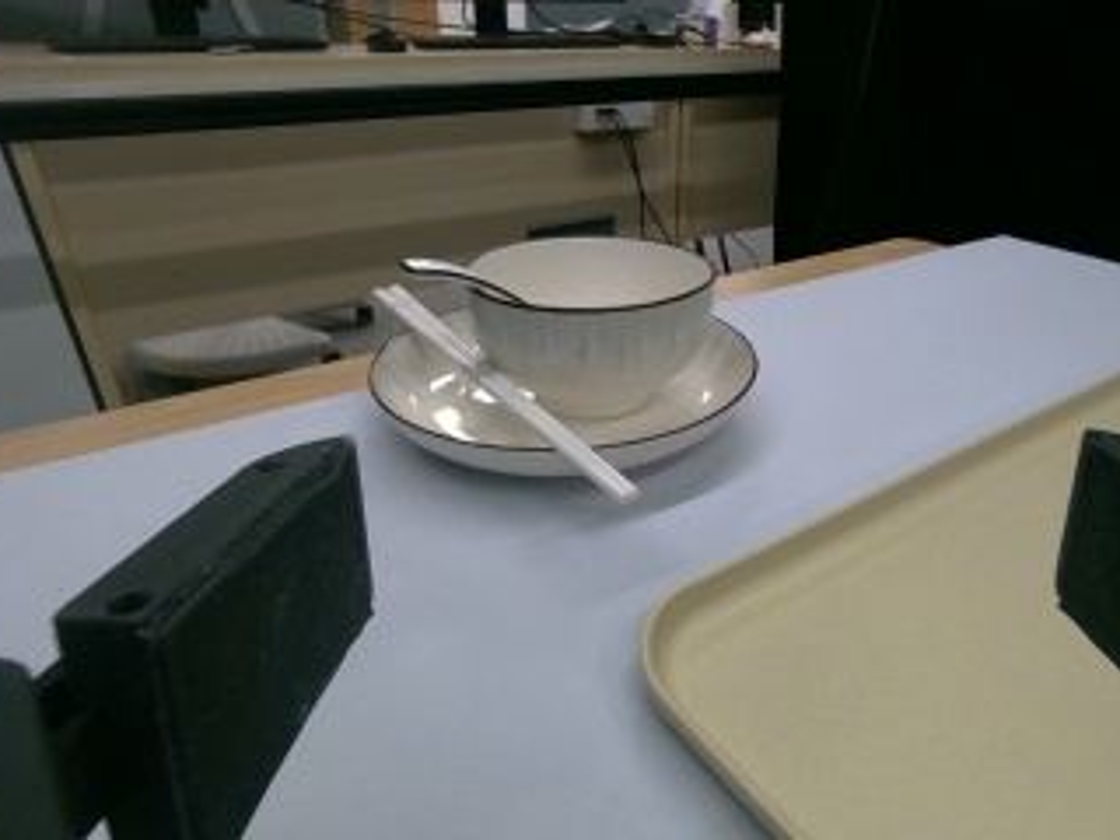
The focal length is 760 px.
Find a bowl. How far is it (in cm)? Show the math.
Location: (603, 327)
Endpoints: (474, 327), (708, 327)
Size in the image = 708 - 474 = 234 px
Real size ~ 10.1 cm
Depth = focal length * real size / size in the image = 760 * 10.1 / 234 = 32.8 cm
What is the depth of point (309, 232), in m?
1.301
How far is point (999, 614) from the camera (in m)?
0.247
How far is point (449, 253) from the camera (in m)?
1.473
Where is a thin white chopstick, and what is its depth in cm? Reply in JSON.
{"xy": [593, 463], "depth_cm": 26.9}
